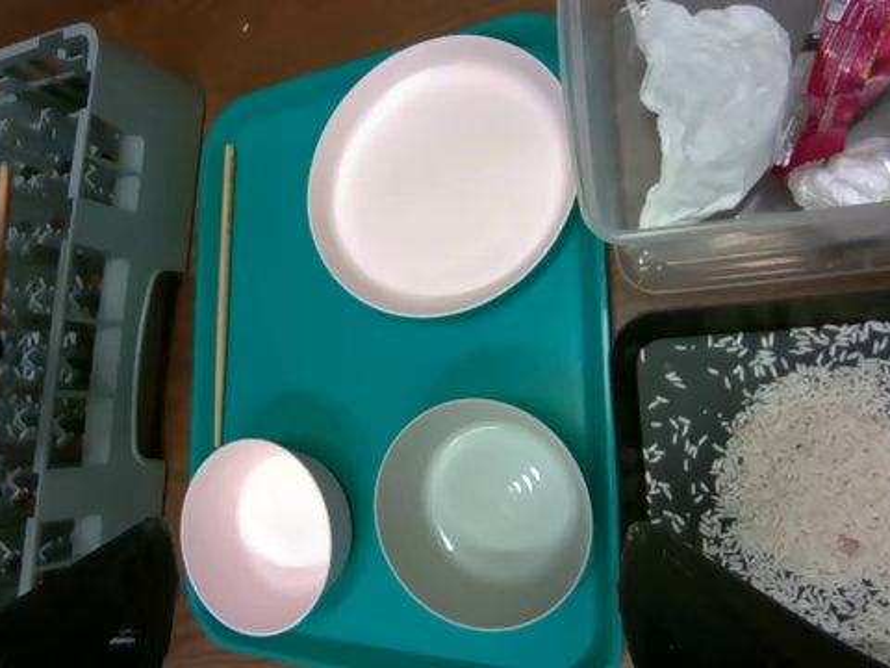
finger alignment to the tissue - Right: 16.0cm; up: 5.1cm.
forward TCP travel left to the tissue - 25.4cm.
